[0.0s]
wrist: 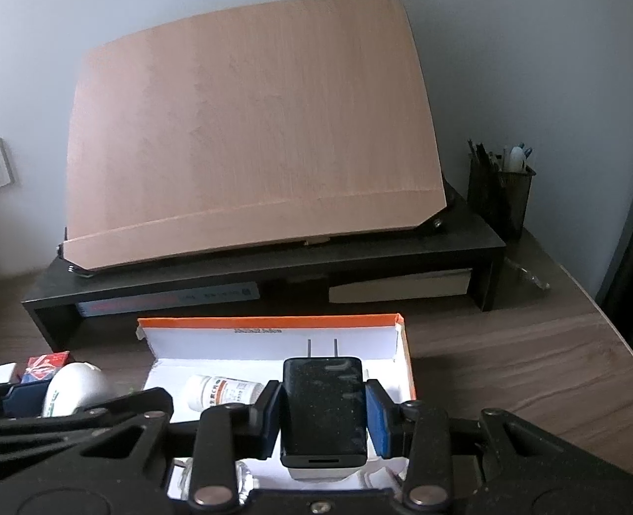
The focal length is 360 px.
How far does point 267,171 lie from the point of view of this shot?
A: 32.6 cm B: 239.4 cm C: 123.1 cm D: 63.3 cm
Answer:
A
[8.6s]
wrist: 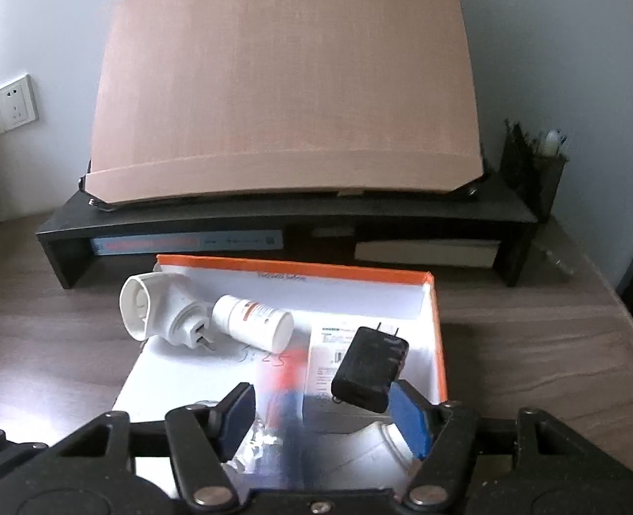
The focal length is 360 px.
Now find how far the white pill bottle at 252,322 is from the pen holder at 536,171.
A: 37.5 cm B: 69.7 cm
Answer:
A
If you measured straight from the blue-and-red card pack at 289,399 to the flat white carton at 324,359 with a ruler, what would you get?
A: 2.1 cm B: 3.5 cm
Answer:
B
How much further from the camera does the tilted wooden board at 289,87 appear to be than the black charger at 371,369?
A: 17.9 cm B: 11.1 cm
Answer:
B
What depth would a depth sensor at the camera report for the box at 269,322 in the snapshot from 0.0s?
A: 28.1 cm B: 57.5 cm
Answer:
A
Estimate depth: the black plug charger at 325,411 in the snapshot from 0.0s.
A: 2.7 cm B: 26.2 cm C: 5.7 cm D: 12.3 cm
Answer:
D
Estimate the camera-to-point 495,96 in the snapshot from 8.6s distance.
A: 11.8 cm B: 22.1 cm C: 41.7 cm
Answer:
C
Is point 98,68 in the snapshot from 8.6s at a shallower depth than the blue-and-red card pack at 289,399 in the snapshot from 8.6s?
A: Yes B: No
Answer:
B
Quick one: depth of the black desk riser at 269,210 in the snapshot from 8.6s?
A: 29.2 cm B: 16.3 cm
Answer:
A
